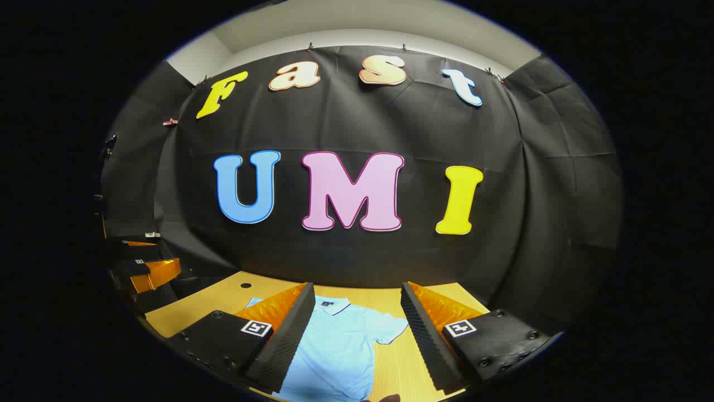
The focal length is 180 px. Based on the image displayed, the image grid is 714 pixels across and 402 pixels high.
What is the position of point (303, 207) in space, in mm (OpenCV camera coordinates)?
(-194, 7, 623)

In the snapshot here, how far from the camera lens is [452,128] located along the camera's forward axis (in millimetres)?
591

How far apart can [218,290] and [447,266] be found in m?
1.00

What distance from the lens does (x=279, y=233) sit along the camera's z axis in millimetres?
643

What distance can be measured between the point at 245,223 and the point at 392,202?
59.0cm

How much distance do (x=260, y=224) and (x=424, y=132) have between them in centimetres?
75.7

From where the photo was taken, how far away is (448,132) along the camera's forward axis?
59.4 cm

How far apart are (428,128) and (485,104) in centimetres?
42.6

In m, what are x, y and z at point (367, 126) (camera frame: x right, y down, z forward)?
(0.035, -0.323, 0.586)

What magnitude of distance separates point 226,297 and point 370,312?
56.1 centimetres

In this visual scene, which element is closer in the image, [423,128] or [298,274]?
[423,128]

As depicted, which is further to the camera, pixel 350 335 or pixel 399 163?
pixel 399 163

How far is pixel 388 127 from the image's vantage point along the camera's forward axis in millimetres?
593

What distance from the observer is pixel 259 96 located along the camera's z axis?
0.54 m

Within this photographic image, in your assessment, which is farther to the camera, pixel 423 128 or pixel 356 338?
pixel 423 128

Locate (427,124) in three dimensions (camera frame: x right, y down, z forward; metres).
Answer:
(0.268, -0.357, 0.590)

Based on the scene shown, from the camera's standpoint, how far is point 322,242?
652mm

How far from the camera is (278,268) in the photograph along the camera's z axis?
686 millimetres

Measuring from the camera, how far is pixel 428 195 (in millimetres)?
626

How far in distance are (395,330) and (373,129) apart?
0.75m

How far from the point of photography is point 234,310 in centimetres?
40.6
